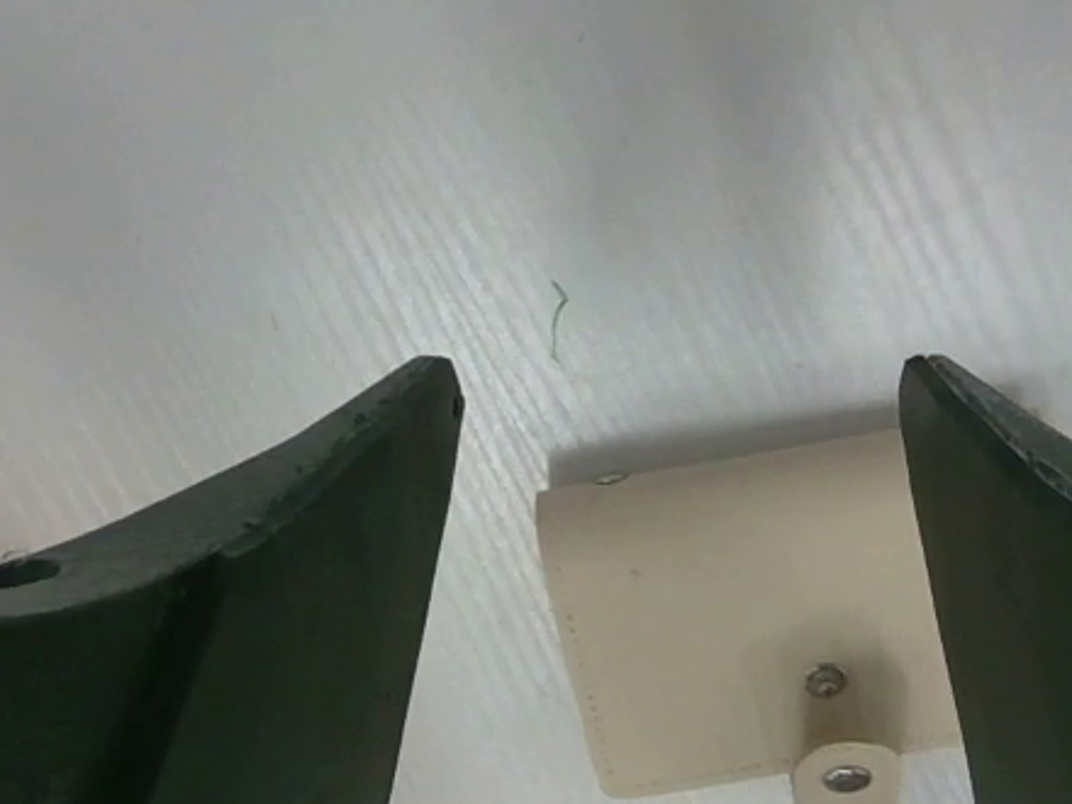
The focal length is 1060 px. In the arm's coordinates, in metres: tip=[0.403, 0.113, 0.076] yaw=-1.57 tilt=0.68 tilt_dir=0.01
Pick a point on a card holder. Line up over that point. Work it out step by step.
Card holder: at (756, 632)
Where the gripper would land: (681, 273)
Error right in the picture ≈ 0.016 m
Error up in the picture ≈ -0.075 m
Picture right, in the arm's axes = (cos(yaw), sin(yaw)) = (cos(-1.57), sin(-1.57)) = (0.001, -1.000)
Picture up, in the arm's axes = (-sin(yaw), cos(yaw)) = (1.000, 0.001)
Move = error right * picture right + error up * picture up = 0.016 * (0.001, -1.000) + (-0.075) * (1.000, 0.001) = (-0.075, -0.016) m
Goal = tip + move = (0.403, 0.113) + (-0.075, -0.016) = (0.328, 0.097) m
Distance to move = sqrt((-0.075)^2 + (-0.016)^2) = 0.077 m
Already lined up (within 0.02 m)? 0.077 >= 0.02, so no
